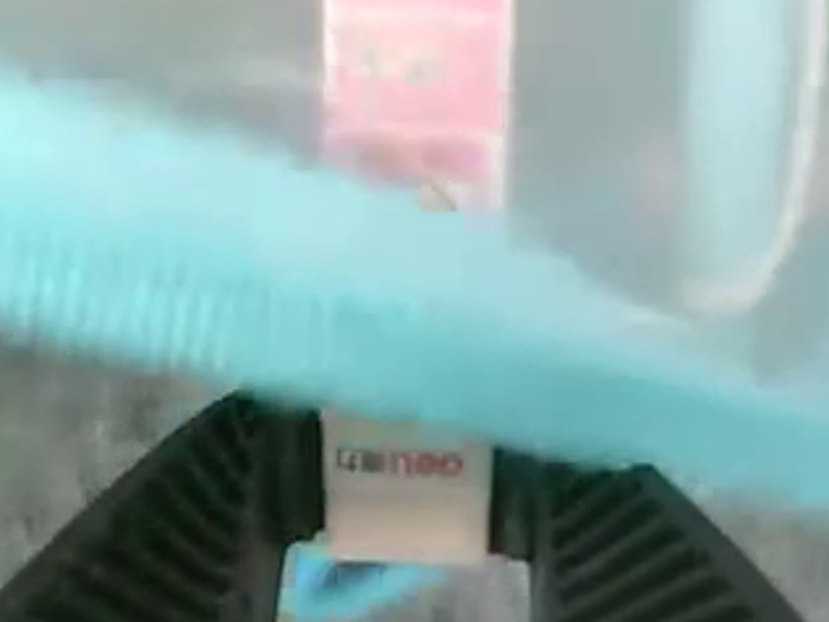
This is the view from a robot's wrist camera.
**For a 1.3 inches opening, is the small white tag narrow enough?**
Yes

